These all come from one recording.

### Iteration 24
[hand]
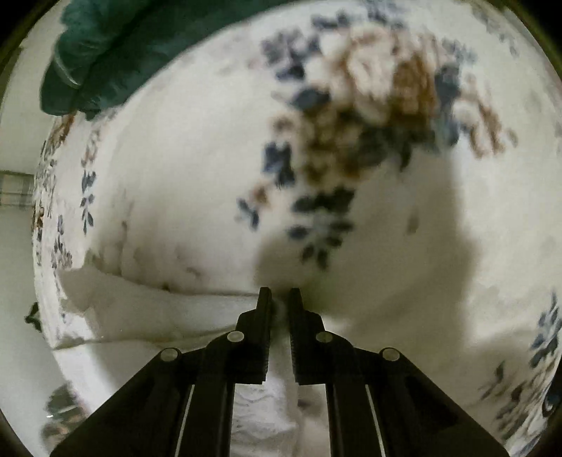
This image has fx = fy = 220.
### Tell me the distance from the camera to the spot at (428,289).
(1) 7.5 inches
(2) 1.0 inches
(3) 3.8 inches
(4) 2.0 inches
3


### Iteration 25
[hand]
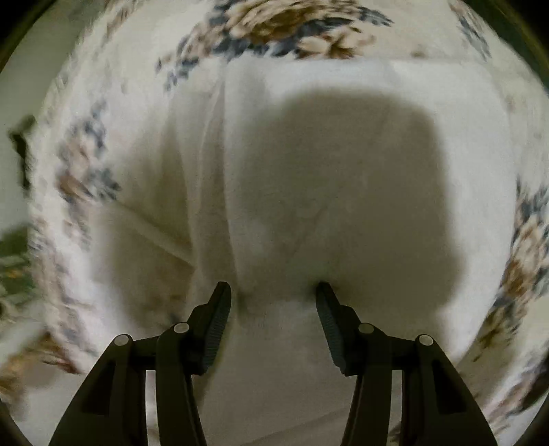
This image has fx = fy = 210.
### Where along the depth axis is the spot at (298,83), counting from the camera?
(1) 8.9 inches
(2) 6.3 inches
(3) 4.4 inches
3

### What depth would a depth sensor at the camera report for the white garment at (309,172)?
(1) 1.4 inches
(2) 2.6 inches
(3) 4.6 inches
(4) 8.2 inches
3

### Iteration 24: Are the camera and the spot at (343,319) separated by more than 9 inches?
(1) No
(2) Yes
1


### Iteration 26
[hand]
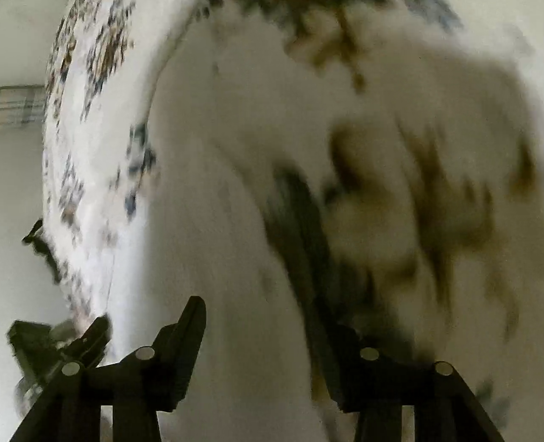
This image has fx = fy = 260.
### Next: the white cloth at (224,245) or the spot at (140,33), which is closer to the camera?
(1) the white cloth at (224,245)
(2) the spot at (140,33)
1

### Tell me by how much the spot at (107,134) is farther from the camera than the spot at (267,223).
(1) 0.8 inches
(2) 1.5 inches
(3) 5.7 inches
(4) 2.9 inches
3

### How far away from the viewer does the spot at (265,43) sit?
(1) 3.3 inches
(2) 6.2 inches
2

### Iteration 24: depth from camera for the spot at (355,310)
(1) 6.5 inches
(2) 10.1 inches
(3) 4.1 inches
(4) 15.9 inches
3

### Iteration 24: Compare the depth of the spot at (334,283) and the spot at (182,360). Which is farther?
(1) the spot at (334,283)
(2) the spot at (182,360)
1

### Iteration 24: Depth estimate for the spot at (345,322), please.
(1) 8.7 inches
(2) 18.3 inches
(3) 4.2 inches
3

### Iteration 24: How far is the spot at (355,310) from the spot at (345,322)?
0.3 inches

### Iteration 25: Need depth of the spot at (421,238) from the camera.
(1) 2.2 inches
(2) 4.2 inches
2

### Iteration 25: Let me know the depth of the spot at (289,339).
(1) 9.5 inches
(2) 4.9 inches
2

